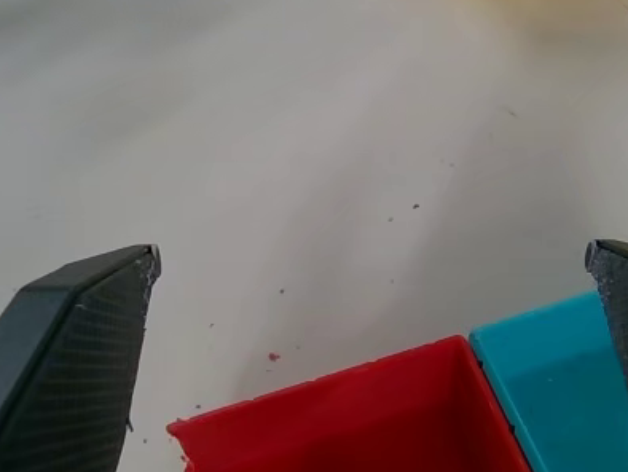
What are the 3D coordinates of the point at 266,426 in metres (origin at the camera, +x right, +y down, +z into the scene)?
(-0.011, 0.044, 0.147)

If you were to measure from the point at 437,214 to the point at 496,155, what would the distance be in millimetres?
38

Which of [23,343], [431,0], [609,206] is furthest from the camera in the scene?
[431,0]

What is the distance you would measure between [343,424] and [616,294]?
8.4 centimetres

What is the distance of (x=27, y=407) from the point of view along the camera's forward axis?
0.063m

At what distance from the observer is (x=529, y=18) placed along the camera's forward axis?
28.8 centimetres

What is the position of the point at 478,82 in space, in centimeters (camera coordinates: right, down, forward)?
(7.0, -6.5, 26.3)

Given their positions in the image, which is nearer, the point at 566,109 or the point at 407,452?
the point at 407,452

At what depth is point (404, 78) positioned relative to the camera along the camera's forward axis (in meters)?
0.268

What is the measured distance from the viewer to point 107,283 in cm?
8.3

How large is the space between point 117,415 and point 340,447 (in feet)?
0.285

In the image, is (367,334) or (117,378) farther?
(367,334)

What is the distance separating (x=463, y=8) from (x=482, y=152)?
10.1 cm

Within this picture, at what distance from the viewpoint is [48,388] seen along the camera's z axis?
66 millimetres

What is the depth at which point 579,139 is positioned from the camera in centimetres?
23.5

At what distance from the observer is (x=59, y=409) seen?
0.068 meters

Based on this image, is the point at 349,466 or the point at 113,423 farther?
the point at 349,466

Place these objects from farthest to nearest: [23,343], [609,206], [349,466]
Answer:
[609,206], [349,466], [23,343]

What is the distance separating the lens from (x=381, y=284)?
0.203 metres

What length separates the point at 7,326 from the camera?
0.231ft

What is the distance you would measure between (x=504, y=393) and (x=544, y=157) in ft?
0.388

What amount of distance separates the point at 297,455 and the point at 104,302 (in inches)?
3.64

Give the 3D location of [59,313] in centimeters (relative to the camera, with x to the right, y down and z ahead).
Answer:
(-2.8, 0.9, 7.1)
